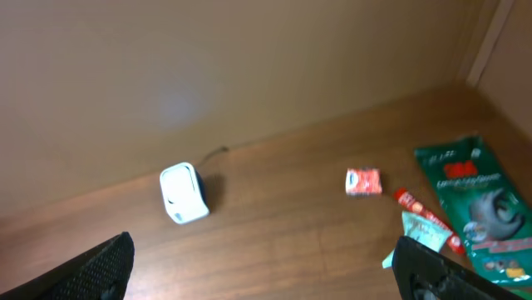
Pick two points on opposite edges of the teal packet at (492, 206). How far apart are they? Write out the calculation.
Actual size ≈ 14.3 cm
Opposite edges: (453, 227), (518, 193)
Size in the image = √((518 - 453)² + (227 - 193)²) = 73 px
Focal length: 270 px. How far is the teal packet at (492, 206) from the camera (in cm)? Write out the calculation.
Depth = focal length · actual size / size in the image = 270 · 14.3 / 73 = 52.9 cm
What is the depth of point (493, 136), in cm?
59.1
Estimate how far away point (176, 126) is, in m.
0.678
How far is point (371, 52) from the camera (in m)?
0.600
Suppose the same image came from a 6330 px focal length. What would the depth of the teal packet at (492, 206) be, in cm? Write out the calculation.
Depth = focal length · actual size / size in the image = 6330 · 14.3 / 73 = 1240.0 cm
